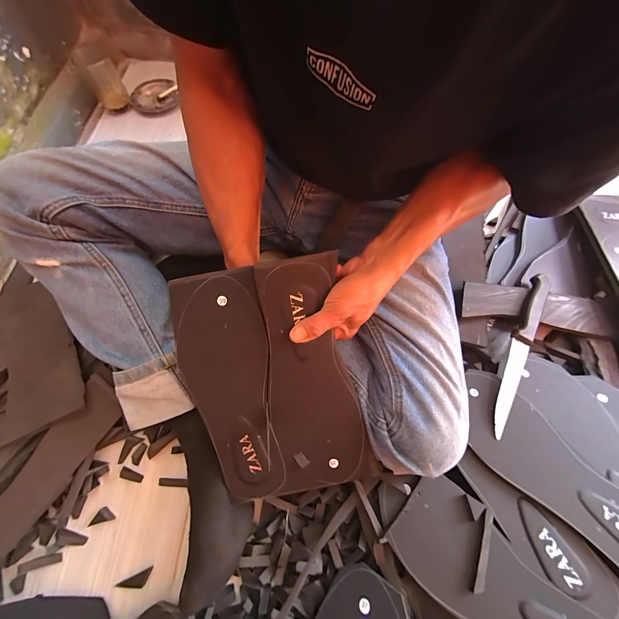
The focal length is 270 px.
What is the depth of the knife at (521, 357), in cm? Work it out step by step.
Edge pixels: (545, 276), (493, 433)
Real size across the line of sight ≈ 23.4 cm
Apparent size = √((545 − 493)² + (433 − 276)²) = 165 px
Distance = focal length × real size ÷ apparent size = 270 × 23.4 ÷ 165 = 38.3 cm
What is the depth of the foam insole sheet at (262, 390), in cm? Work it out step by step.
Edge pixels: (247, 266), (293, 493)
Real size across the line of sight ≈ 25.2 cm
Apparent size = √((293 − 247)² + (493 − 266)²) = 232 px
Distance = focal length × real size ÷ apparent size = 270 × 25.2 ÷ 232 = 29.3 cm
